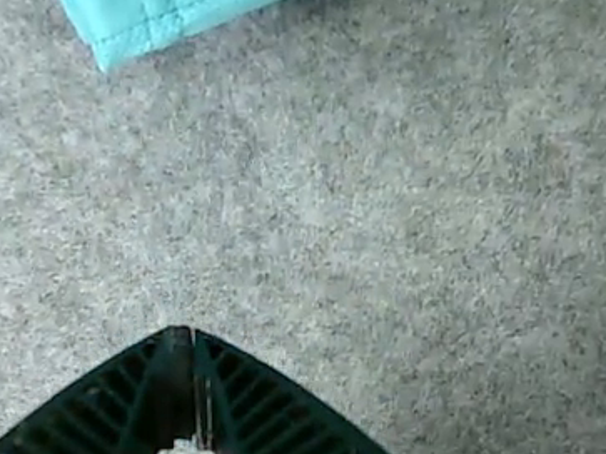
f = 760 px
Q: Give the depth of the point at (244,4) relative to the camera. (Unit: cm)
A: 15.0 cm.
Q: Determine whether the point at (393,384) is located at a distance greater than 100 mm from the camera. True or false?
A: True.
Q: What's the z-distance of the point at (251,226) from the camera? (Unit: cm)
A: 18.4 cm.
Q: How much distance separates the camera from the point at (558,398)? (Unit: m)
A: 0.207 m.
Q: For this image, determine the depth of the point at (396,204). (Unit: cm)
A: 18.6 cm.
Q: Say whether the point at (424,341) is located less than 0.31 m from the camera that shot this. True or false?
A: True.
